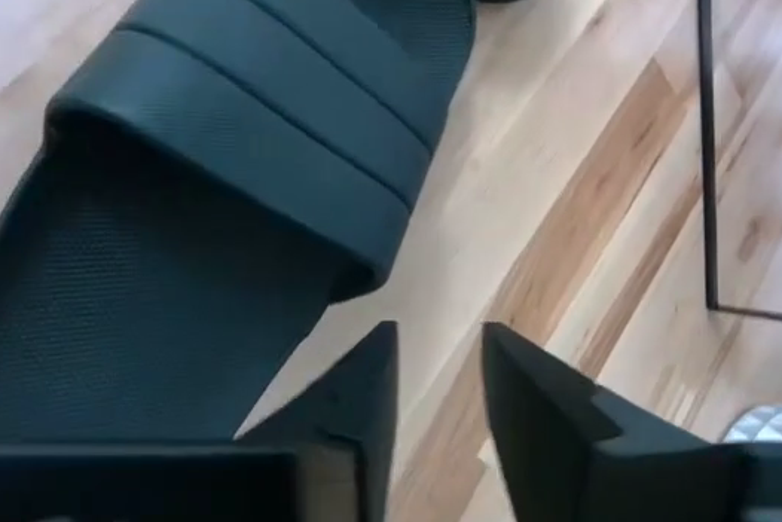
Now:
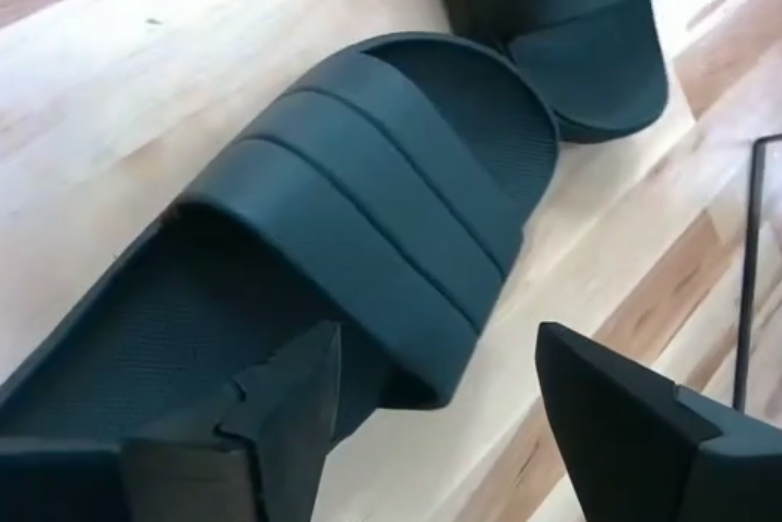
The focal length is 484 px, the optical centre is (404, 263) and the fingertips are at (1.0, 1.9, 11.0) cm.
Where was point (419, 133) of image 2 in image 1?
[304, 2]
